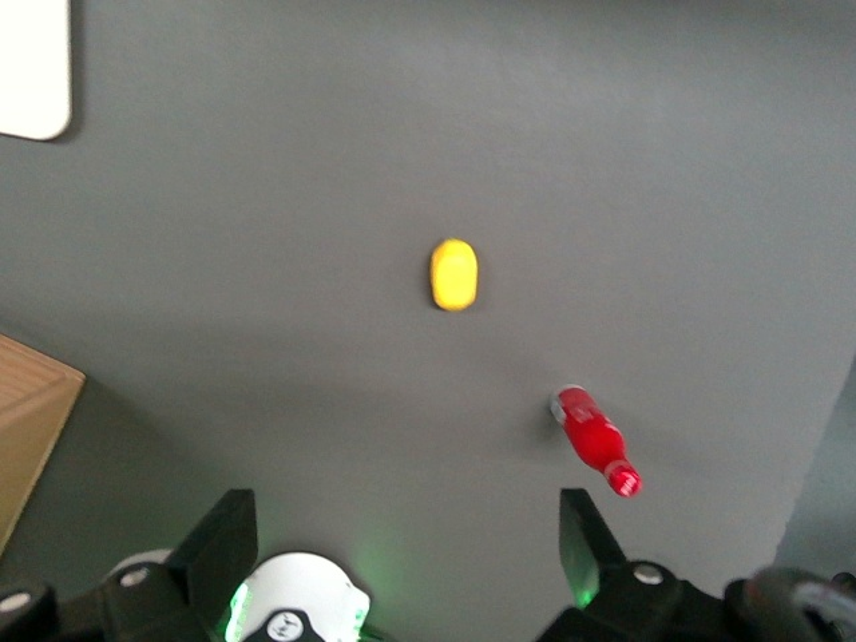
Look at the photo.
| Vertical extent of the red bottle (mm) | 185 |
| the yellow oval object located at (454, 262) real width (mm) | 51 |
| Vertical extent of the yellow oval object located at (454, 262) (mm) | 42 |
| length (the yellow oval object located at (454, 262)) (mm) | 80 |
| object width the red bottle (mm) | 48 |
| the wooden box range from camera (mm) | 543 |
